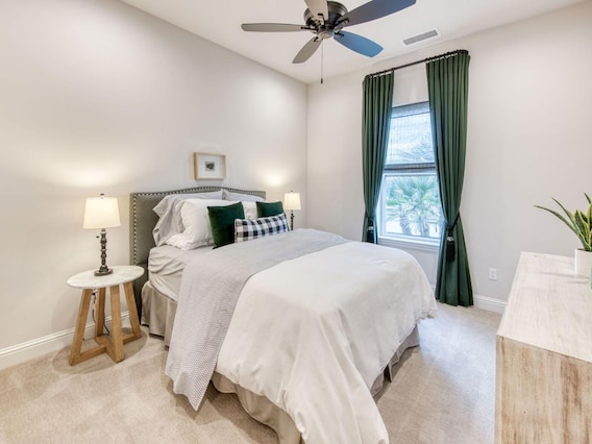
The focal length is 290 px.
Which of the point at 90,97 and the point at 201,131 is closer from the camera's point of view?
the point at 90,97

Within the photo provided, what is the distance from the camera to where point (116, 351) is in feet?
7.20

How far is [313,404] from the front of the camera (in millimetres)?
1273

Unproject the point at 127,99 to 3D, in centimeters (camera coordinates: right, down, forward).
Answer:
(-158, -115, 270)

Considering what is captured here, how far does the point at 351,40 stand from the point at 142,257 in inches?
106

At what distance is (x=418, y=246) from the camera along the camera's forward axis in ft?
12.2

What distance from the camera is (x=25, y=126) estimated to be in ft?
7.10

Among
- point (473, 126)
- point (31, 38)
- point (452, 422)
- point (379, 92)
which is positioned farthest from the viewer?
point (379, 92)

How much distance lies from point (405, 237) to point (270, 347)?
2.96 m

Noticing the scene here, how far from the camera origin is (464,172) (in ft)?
10.7

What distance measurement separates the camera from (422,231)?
149 inches

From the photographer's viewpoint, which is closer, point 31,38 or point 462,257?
point 31,38

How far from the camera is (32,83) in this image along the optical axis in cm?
218

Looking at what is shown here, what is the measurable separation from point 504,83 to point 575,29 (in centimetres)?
62

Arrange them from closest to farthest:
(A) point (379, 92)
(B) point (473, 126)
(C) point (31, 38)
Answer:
(C) point (31, 38), (B) point (473, 126), (A) point (379, 92)

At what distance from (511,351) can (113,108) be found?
10.5 ft

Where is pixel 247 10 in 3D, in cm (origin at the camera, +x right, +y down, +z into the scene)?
(-46, -200, 274)

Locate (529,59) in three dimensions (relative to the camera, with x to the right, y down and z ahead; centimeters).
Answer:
(231, -160, 288)

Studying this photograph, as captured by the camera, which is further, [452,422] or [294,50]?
[294,50]

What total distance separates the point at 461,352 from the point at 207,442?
199 cm

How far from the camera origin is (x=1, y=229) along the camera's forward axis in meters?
2.10

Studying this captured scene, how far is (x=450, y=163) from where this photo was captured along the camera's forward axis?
10.7ft

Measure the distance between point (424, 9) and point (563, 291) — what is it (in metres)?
2.76
